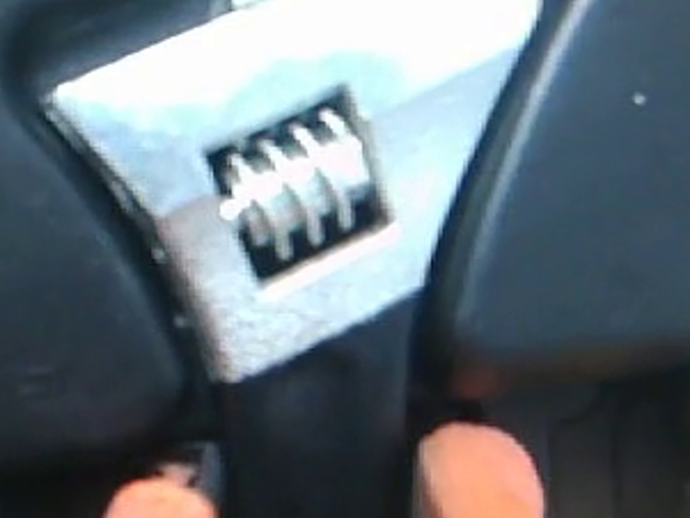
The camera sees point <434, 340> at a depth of 11 cm.
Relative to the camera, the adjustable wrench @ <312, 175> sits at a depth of 10 cm.
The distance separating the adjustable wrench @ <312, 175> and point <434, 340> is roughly 2 cm.
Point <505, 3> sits 10 cm from the camera.
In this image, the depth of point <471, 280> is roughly 10 cm.
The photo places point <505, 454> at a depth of 11 cm.
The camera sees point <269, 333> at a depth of 10 cm.
